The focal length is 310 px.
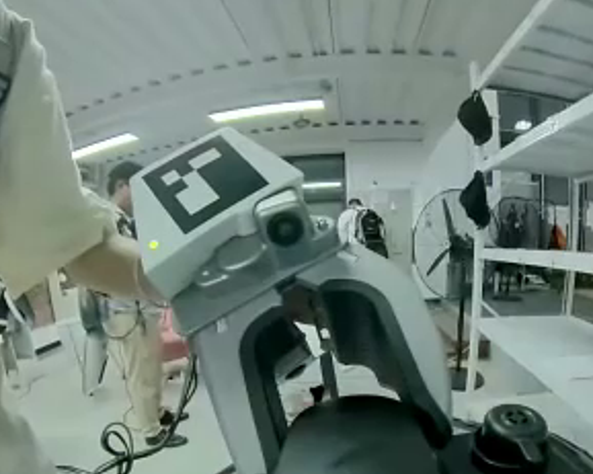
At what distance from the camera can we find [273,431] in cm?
11.5

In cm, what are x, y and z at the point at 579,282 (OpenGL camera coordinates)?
(455.0, -43.3, -377.9)

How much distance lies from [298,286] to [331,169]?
198.30 inches

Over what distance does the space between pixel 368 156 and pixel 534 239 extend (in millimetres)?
2900

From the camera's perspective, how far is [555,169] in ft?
4.038

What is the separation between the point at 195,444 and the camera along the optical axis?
165.0 cm

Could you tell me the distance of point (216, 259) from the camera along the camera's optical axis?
0.166 meters

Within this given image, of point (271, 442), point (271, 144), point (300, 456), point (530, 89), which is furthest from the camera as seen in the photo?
point (271, 144)

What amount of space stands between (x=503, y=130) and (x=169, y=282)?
5865 millimetres

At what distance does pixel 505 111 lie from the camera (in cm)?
467.2

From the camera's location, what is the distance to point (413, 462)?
0.070 m

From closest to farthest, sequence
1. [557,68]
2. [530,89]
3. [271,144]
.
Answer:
[557,68]
[530,89]
[271,144]

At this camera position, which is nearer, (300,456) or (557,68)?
(300,456)

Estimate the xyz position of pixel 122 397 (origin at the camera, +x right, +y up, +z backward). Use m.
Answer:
(-1.614, -1.294, -2.418)

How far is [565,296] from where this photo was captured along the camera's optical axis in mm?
1320

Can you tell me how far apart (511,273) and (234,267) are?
520.1 cm

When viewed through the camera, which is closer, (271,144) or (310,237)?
(310,237)

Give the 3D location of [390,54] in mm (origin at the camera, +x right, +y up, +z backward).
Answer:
(834, 1839, -2947)

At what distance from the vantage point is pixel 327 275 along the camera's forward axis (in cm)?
15.9

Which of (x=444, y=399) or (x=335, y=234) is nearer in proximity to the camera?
(x=444, y=399)

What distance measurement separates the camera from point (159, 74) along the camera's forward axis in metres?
3.175

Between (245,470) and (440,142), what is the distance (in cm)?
524.5

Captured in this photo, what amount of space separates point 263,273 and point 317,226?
1.48 inches
